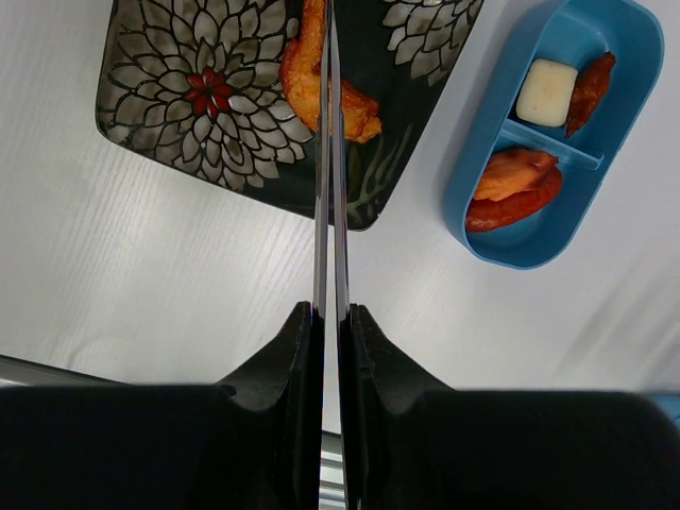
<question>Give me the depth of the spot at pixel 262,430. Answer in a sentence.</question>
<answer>The spot at pixel 262,430 has a depth from the camera of 49 mm.</answer>
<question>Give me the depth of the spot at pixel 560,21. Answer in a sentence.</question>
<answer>The spot at pixel 560,21 has a depth from the camera of 291 mm.</answer>
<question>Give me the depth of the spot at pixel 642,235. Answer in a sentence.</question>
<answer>The spot at pixel 642,235 has a depth from the camera of 392 mm.</answer>
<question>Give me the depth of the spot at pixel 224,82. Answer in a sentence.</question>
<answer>The spot at pixel 224,82 has a depth from the camera of 259 mm.</answer>
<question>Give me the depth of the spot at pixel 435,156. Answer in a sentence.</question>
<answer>The spot at pixel 435,156 has a depth from the camera of 318 mm.</answer>
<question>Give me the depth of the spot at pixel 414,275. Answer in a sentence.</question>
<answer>The spot at pixel 414,275 has a depth from the camera of 358 mm.</answer>
